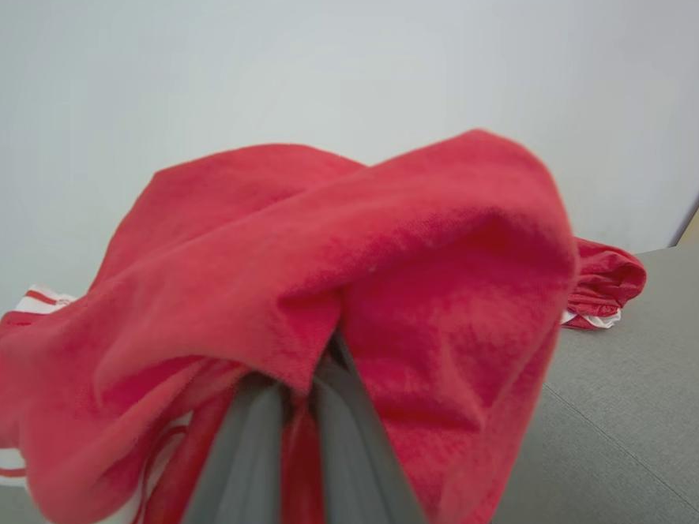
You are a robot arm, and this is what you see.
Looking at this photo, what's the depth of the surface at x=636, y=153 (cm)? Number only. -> 116.4
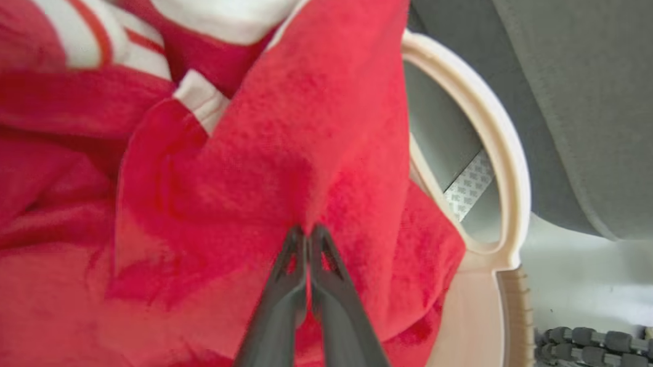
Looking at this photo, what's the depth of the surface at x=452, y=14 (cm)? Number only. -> 27.1
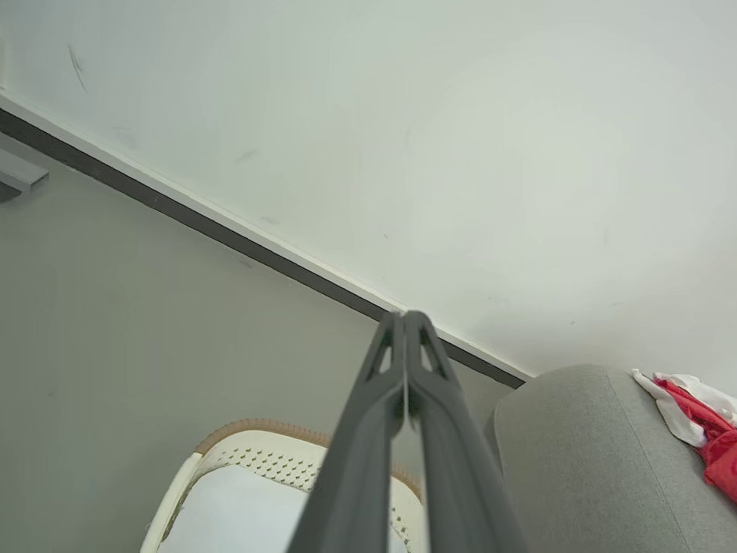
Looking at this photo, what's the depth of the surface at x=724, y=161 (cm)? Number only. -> 58.1
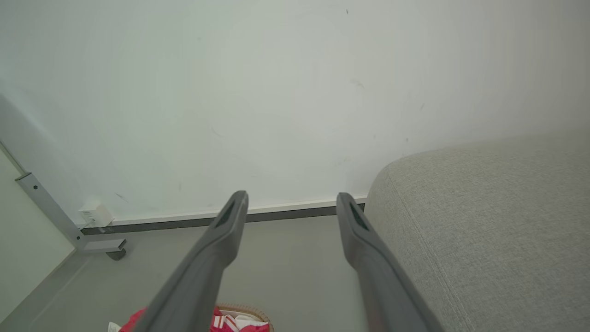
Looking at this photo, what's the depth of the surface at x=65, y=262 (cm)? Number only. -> 75.6
